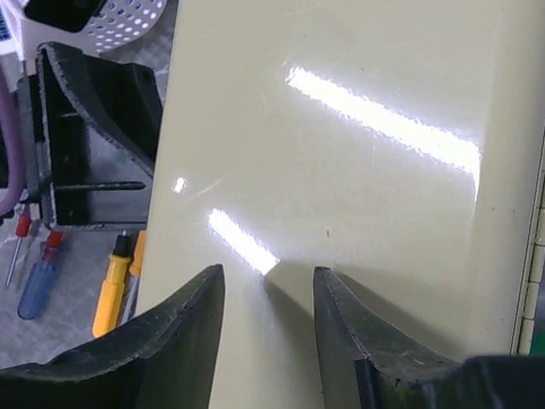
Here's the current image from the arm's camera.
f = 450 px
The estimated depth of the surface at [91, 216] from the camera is 0.253 metres.
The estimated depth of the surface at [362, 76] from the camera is 0.152 metres.
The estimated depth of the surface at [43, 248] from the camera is 0.439 metres.
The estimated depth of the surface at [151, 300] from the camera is 0.188 metres.
